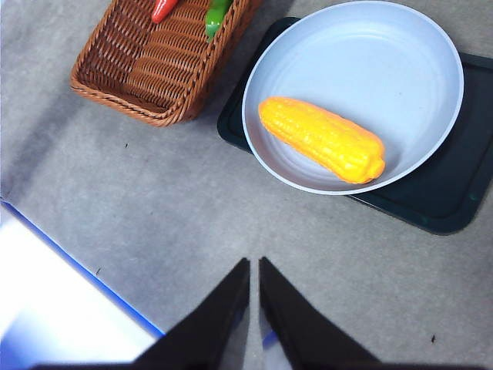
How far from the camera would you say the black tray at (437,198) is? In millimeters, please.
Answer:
291 millimeters
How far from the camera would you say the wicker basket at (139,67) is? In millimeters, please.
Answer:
475 millimeters
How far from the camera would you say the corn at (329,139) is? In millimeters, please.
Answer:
293 millimeters
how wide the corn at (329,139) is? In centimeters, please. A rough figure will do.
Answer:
4 centimeters
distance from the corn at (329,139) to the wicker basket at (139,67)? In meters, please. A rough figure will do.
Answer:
0.31 meters
